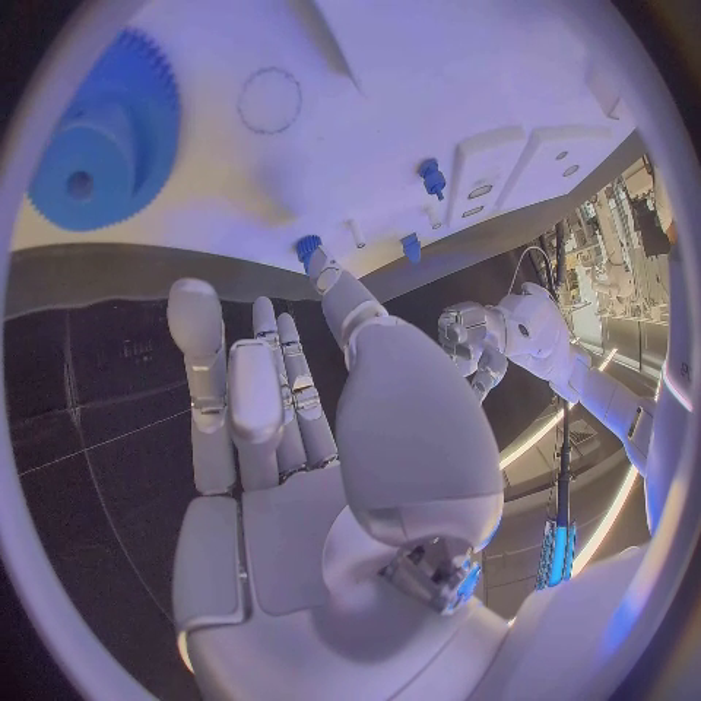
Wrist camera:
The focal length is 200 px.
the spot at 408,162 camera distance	9.9cm
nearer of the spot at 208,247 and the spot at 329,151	the spot at 329,151
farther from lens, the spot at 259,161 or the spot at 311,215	the spot at 311,215
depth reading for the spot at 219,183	6.9cm
